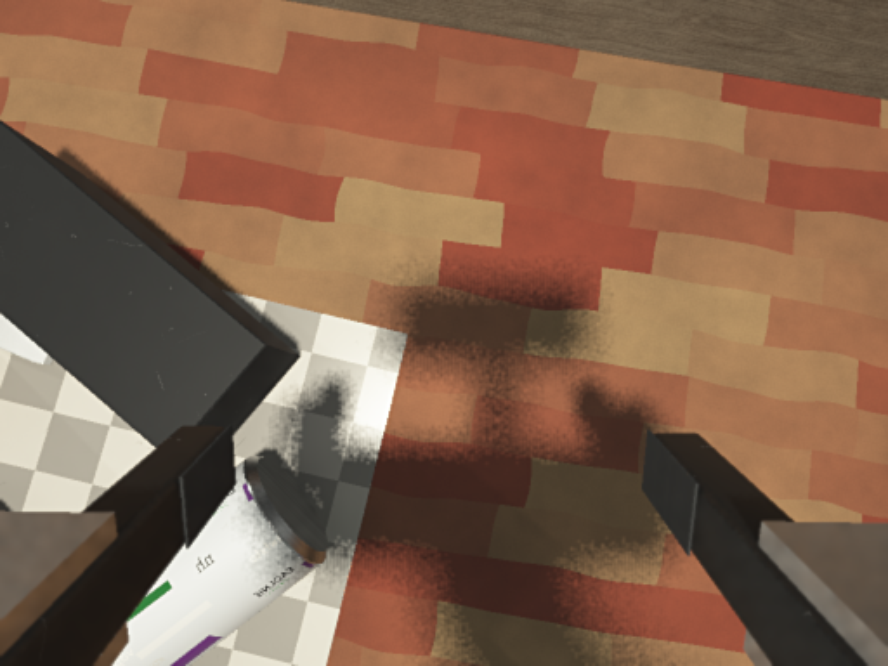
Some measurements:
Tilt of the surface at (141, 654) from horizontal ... 24°
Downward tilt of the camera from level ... 83°
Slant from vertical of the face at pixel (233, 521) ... 72°
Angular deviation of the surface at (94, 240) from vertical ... 90°
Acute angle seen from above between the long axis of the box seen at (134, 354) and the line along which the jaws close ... 39°
